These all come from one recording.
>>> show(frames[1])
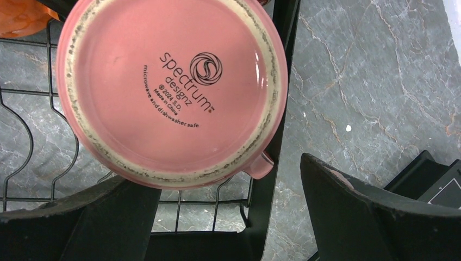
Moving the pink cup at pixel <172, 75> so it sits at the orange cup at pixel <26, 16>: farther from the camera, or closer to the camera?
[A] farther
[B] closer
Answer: [A]
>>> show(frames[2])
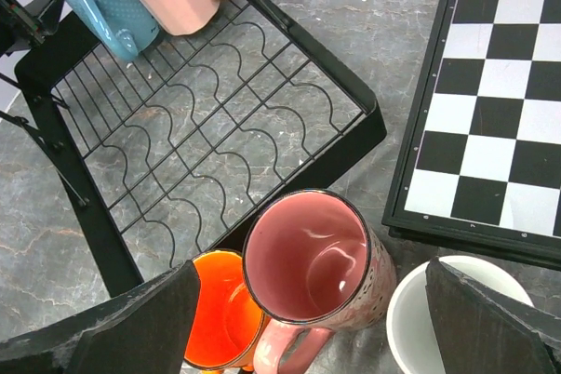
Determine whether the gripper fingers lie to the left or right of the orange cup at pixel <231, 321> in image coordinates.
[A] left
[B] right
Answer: [B]
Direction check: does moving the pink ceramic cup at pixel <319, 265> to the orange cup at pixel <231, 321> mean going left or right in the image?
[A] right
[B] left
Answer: [B]
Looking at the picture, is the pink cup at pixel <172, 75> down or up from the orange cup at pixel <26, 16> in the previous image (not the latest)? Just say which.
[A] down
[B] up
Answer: [A]
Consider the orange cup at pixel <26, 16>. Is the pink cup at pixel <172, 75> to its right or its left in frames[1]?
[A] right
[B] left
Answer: [A]
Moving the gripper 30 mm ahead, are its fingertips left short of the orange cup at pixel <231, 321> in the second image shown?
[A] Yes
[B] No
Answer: [A]
